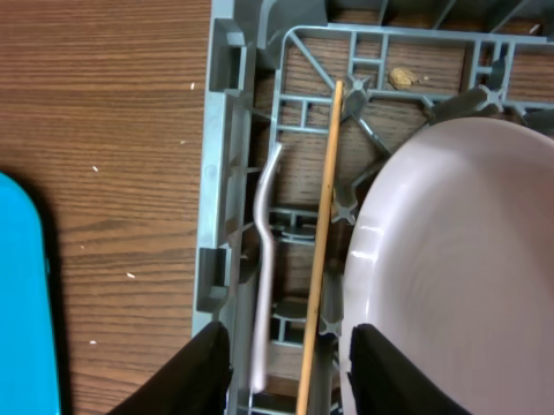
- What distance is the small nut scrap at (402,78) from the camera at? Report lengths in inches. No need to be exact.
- about 9 inches
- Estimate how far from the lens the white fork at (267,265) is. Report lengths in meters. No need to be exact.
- about 0.23 meters
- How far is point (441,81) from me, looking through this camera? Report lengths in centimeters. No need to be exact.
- about 23 centimeters
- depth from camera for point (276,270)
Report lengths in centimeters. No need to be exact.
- about 26 centimeters
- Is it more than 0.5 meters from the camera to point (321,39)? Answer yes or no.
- no
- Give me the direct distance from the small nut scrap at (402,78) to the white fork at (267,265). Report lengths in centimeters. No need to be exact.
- about 14 centimeters
